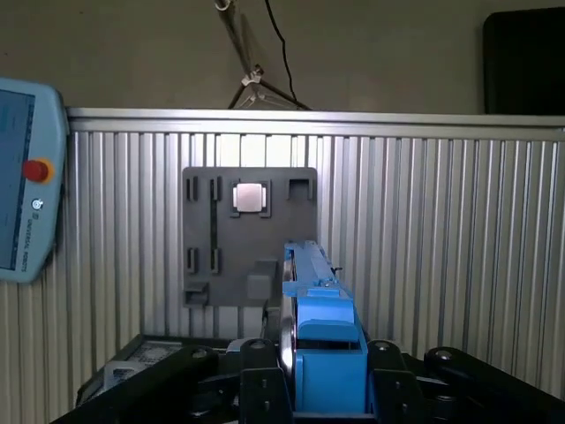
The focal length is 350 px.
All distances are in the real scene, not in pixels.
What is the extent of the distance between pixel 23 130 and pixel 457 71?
4.578 ft

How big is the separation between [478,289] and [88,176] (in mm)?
642

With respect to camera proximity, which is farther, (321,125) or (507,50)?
(507,50)

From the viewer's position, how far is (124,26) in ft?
4.34

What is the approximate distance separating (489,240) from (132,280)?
0.57 m

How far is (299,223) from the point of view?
1.747 feet

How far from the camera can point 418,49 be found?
1.32 meters

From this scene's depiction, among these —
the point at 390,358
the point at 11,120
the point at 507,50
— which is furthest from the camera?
the point at 507,50

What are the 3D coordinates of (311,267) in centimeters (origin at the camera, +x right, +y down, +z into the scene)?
(1.2, 2.4, 15.6)

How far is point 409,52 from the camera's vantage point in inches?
51.86

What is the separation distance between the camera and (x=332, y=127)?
0.53 metres

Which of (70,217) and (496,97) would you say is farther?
(496,97)

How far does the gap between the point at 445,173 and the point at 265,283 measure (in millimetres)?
333

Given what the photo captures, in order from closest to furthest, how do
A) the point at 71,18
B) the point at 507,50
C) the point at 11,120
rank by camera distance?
the point at 11,120, the point at 507,50, the point at 71,18

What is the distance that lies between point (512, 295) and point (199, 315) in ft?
1.64

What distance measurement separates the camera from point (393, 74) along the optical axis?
1.32m

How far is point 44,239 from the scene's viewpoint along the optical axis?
51.0cm

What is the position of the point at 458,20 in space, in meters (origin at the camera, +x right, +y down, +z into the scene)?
(0.670, -0.741, 1.313)

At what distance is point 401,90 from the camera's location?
1.32 metres

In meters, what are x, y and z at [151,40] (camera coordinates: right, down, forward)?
(-0.513, -0.671, 1.324)

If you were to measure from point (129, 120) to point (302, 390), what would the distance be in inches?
21.31

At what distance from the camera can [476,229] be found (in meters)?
0.54

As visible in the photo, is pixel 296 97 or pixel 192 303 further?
pixel 296 97
